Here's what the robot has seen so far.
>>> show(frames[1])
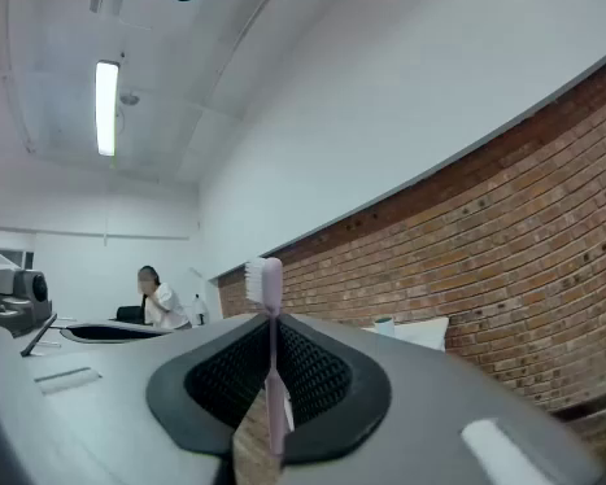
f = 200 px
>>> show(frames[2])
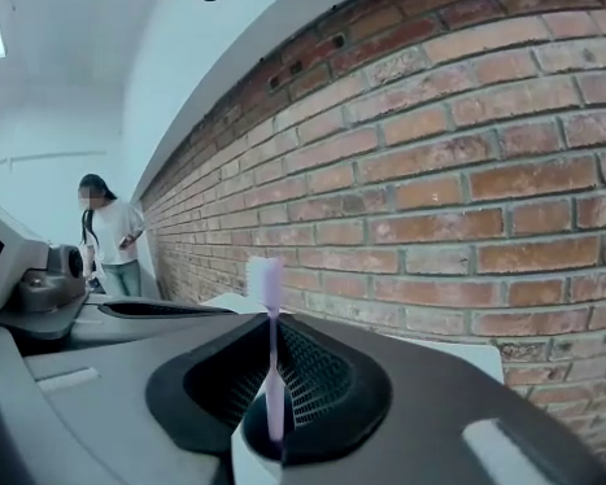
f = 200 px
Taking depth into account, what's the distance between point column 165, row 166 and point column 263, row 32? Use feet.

3.5

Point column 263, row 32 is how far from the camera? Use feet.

0.9

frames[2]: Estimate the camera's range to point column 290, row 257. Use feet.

1.7

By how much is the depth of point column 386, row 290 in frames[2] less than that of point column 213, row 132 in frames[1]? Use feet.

5.5

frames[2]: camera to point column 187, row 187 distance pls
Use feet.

2.7

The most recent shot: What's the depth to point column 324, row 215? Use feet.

1.4

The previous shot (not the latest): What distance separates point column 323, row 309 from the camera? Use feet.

4.5

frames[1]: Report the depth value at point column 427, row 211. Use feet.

3.0

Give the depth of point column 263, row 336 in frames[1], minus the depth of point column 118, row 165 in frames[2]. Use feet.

-4.8

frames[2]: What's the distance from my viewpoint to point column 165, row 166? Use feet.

3.3

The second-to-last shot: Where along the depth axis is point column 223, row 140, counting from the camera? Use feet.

7.4

